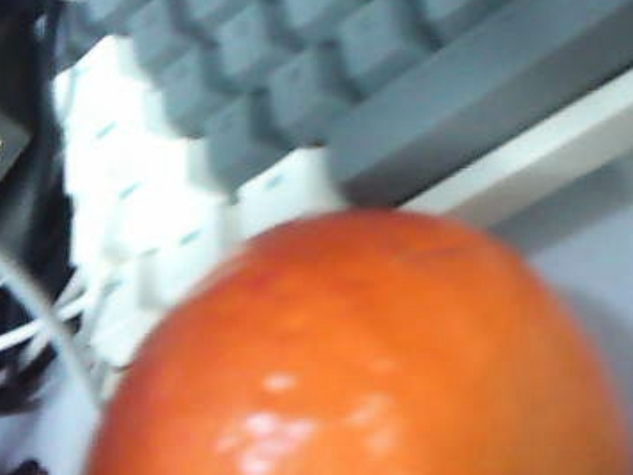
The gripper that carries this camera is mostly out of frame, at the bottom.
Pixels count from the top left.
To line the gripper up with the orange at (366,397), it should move 3 millimeters right and 16 millimeters up.
